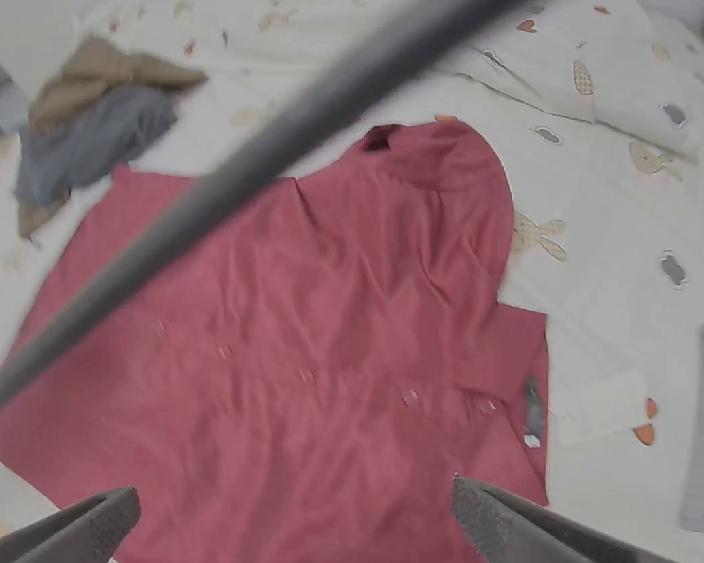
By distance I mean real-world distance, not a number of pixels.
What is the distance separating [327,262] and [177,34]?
87.4 cm

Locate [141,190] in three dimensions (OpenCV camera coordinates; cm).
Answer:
(-31.1, -14.4, 46.8)

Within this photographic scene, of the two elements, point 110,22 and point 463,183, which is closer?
point 463,183

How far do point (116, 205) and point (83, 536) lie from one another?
1.781ft

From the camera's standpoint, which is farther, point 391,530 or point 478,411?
point 478,411

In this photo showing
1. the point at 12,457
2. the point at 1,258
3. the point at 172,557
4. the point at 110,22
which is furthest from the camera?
the point at 110,22

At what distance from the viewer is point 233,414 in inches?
11.65

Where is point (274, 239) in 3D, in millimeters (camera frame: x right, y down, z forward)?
(-81, -45, 368)

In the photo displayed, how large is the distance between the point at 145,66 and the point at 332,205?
532 mm

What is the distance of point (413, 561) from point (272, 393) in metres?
0.183

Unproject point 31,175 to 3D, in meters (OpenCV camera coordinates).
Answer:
(-0.585, -0.218, 0.485)

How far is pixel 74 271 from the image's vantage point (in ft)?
1.371

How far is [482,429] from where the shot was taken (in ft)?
0.836

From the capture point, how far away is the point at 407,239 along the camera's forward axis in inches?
13.63

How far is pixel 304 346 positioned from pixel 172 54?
88.2 centimetres

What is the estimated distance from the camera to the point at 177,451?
10.98 inches

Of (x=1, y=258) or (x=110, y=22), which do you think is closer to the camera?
(x=1, y=258)

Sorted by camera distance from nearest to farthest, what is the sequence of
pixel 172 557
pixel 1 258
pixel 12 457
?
pixel 172 557 < pixel 12 457 < pixel 1 258

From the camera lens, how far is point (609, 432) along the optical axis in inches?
10.25

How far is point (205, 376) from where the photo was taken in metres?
0.319

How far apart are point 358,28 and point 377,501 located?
0.678 meters

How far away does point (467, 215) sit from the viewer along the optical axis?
1.159 feet

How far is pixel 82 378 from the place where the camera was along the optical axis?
32.9 cm
